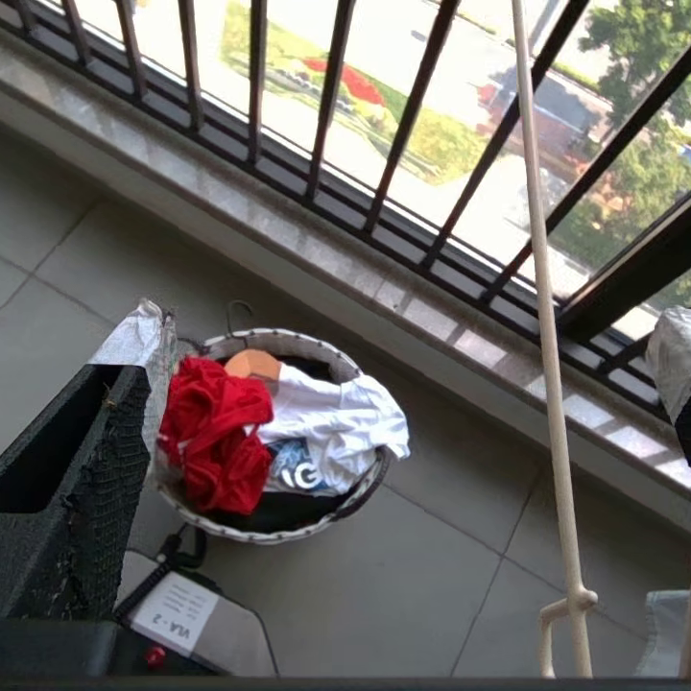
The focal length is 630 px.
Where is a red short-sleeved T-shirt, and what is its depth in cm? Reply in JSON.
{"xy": [214, 436], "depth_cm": 87.5}
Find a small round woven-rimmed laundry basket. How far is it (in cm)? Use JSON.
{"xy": [287, 342], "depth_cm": 106.9}
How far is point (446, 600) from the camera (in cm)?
127.1
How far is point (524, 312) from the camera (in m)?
1.15
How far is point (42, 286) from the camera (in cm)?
135.0
